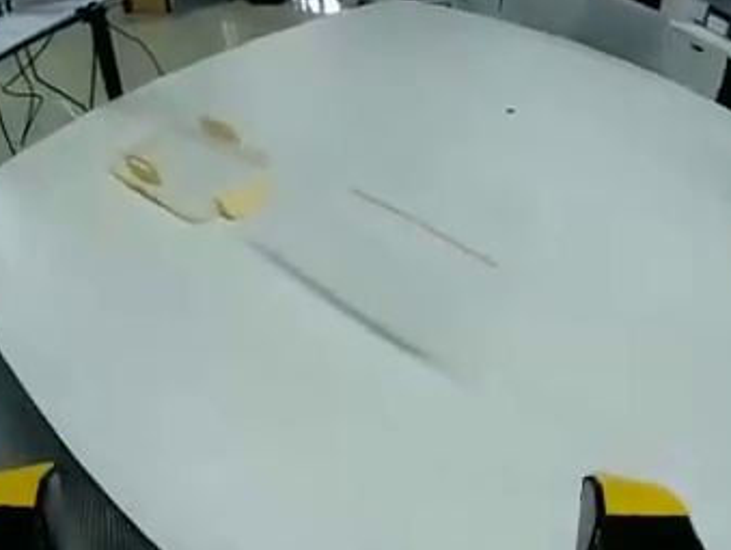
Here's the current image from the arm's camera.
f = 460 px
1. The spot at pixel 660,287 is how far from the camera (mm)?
339 millimetres
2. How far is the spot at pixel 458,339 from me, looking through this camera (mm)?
295 millimetres
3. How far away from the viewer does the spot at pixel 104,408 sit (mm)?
239 millimetres
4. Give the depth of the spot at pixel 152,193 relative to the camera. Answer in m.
0.394 metres
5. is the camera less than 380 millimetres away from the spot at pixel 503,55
nope
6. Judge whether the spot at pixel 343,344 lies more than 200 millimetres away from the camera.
yep
